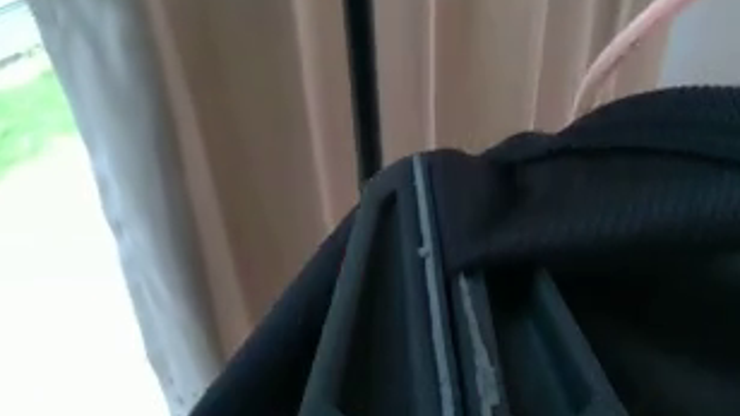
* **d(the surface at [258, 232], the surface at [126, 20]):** 30.9 cm.
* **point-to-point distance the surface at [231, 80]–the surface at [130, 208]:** 14.6 cm.
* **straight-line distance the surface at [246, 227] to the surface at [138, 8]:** 30.2 cm.
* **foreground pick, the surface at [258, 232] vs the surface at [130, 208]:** The surface at [130, 208].
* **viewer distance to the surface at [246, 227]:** 81.3 cm.
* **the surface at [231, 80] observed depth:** 70.6 cm.
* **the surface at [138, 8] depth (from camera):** 56.1 cm.
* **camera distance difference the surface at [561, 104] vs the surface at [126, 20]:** 57.9 cm.
